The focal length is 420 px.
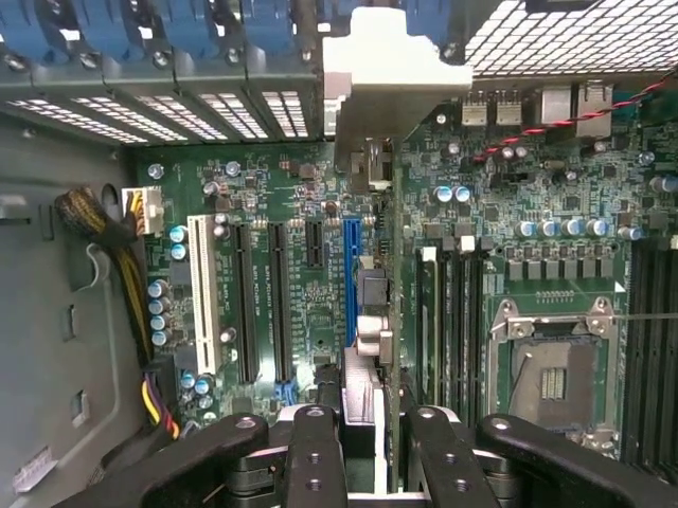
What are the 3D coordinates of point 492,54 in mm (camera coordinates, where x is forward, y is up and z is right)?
(164, 81, 61)

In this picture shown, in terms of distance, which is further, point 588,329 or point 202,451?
point 588,329

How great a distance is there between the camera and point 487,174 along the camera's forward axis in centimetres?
23.1

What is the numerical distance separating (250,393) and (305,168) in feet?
0.432

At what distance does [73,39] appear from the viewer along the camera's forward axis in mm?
112

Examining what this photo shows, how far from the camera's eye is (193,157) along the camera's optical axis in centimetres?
22.7

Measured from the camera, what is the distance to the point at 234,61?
11.7 cm

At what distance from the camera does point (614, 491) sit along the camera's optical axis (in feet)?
0.251

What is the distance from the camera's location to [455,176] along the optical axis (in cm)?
23.1

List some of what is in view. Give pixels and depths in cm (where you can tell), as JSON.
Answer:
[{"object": "motherboard", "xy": [531, 179], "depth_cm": 23.0}, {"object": "gpu", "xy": [376, 318]}, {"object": "processor socket", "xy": [551, 375], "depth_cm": 24.4}]

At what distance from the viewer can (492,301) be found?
239 millimetres

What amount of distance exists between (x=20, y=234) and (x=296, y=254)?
125mm

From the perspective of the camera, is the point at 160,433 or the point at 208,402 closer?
the point at 160,433

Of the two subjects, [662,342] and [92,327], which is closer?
[92,327]

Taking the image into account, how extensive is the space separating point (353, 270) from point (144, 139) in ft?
0.408

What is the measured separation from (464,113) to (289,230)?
0.110m

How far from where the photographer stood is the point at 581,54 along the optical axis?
165 mm

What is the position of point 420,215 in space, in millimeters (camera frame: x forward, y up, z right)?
(233, 25, 46)
